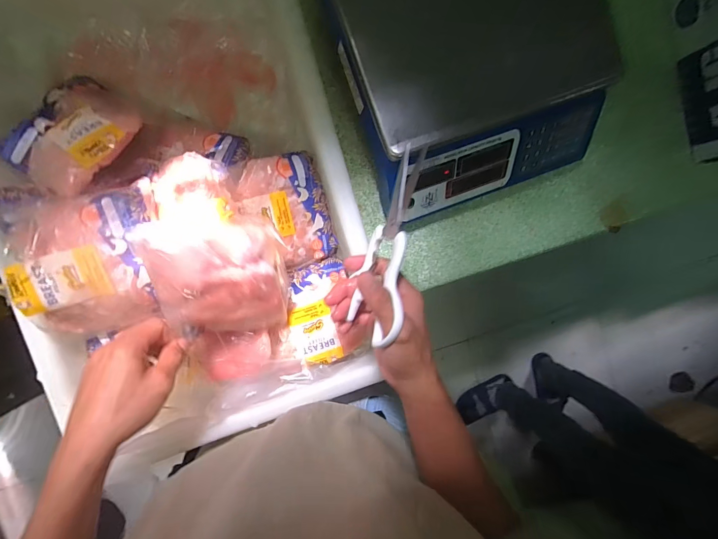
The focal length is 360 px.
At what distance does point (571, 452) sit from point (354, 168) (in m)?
1.241

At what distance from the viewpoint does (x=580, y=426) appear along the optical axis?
1155mm

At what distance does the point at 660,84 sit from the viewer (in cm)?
61.3

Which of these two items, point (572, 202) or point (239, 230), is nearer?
point (239, 230)

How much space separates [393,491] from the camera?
32.1 cm

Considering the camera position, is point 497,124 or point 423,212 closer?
point 497,124

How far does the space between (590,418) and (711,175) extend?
0.775 meters

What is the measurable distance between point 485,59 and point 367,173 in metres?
0.206

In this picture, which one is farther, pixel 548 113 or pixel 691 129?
pixel 691 129

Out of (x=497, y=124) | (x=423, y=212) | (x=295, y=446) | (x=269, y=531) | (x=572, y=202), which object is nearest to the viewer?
(x=269, y=531)

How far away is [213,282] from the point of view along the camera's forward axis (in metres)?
0.373

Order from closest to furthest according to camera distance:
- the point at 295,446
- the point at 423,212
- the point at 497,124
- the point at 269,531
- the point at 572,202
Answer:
the point at 269,531 < the point at 295,446 < the point at 497,124 < the point at 423,212 < the point at 572,202

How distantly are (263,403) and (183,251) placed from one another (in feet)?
0.743

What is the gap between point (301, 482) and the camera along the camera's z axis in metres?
0.315

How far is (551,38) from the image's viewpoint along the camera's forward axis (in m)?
0.428

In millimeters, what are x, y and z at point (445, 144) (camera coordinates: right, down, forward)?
(105, -151, 440)

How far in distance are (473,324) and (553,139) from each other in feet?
3.764

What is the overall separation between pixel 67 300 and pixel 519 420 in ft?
4.648

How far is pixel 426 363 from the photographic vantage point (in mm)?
355

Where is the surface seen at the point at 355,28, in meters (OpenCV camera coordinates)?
(-0.004, -0.279, 0.420)

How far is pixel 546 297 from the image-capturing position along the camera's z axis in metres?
1.503

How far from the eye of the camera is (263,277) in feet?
1.307

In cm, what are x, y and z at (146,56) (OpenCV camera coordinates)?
(-28.0, -28.0, 47.7)
